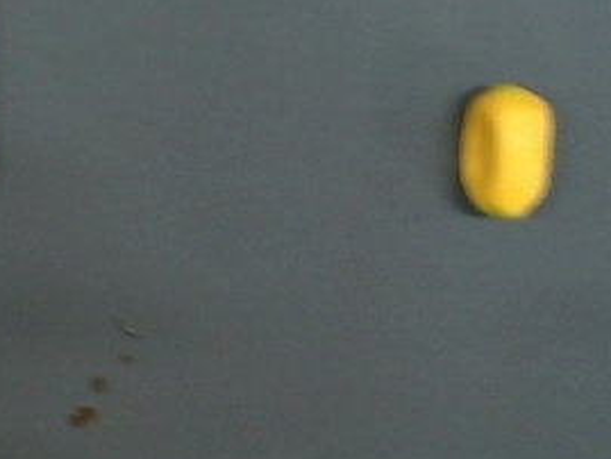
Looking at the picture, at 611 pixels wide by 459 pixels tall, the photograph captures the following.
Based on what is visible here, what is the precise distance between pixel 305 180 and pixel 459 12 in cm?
13.9

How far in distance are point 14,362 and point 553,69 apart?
40.0 centimetres

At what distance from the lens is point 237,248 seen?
576 mm

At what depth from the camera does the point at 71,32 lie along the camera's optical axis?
522 mm

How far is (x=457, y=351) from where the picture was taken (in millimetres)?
619

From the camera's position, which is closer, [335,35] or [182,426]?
[335,35]

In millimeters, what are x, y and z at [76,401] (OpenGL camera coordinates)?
(-160, -119, -593)

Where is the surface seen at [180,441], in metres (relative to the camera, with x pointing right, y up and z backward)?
(-0.089, -0.151, -0.612)

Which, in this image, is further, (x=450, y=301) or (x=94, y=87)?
(x=450, y=301)

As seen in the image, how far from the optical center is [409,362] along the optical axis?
0.618 meters

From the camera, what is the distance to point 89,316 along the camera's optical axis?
1.890ft

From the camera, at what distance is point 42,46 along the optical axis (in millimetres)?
521

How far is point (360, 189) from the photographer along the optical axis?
0.575m

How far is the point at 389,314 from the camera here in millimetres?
605

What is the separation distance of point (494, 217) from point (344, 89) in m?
0.133

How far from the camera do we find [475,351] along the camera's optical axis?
621 mm

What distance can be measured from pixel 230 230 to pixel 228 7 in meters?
0.141

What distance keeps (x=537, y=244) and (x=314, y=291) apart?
0.151 meters

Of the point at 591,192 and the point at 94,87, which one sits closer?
the point at 94,87

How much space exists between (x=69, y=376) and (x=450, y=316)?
10.41 inches

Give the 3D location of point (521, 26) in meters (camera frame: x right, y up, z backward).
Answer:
(0.131, 0.125, -0.558)
